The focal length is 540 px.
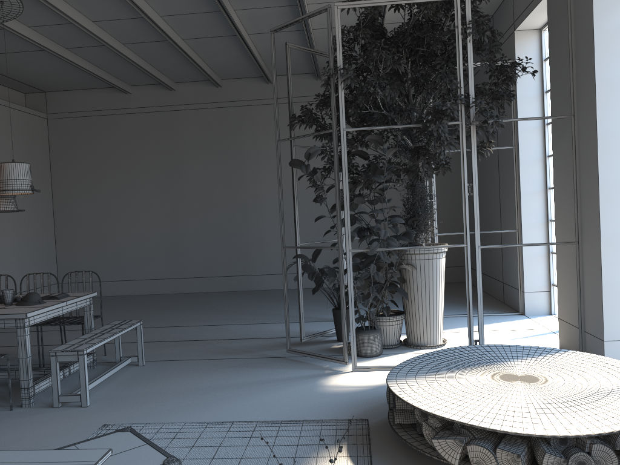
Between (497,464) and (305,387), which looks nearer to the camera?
(497,464)

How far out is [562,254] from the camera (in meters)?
5.26

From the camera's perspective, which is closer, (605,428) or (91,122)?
(605,428)

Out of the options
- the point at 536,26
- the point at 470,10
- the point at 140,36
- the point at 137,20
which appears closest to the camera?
the point at 470,10

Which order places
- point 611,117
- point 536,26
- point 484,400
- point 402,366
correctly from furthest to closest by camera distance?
point 536,26 → point 611,117 → point 402,366 → point 484,400

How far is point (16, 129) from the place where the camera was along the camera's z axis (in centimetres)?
1014

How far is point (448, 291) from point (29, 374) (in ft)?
23.0

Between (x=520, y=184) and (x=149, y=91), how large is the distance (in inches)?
299

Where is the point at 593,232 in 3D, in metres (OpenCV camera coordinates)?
(2.41, 0.00, 4.57)

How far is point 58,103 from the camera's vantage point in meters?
11.2

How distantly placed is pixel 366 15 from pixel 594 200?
10.4ft

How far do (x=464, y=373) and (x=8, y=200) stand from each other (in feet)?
15.2

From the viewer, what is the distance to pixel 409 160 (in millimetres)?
5151

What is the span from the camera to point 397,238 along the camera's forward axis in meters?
5.41

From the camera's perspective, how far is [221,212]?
11.0 m

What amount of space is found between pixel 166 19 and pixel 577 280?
20.4 feet

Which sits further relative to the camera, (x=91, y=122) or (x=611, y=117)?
(x=91, y=122)

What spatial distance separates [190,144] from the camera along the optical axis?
11009 millimetres

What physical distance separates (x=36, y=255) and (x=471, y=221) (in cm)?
848

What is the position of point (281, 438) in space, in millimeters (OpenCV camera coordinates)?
(-192, 1376, 3584)

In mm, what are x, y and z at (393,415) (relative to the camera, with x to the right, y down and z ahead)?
(517, 1130, 3313)

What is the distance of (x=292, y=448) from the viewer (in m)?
3.42

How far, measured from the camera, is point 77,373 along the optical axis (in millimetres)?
5423
